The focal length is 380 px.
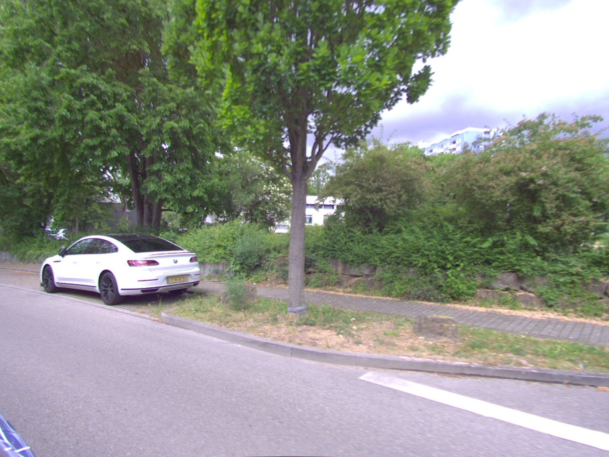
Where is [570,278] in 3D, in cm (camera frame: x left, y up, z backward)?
(-428, -78, -627)

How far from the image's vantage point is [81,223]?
50.7 m

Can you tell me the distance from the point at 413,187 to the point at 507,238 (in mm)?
2178

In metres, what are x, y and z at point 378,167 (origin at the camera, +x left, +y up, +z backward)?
(-1.82, 1.45, -9.39)

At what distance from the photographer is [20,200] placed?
21.0 m

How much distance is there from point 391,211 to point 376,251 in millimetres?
1078

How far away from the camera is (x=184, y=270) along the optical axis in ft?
25.6

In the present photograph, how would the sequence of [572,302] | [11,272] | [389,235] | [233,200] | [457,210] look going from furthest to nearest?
[11,272]
[233,200]
[389,235]
[457,210]
[572,302]

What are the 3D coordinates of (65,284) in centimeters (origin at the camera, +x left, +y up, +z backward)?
(552, -125, -859)

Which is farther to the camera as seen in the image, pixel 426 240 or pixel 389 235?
pixel 389 235

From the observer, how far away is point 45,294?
9.02 metres

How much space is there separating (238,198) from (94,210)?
4408 centimetres

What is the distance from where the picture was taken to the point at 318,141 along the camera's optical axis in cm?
614

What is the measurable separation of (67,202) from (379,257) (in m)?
15.1

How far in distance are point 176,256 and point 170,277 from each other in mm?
467

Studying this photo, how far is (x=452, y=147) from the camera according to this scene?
7.61 m

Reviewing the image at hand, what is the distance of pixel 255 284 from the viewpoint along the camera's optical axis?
391 inches

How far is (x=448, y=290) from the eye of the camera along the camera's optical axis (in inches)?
289

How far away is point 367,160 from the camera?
9519mm

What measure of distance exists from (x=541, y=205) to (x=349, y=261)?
13.0 feet

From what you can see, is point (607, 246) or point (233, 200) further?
point (233, 200)

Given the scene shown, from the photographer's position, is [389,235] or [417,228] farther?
[389,235]

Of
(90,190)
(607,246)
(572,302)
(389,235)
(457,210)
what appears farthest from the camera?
(90,190)
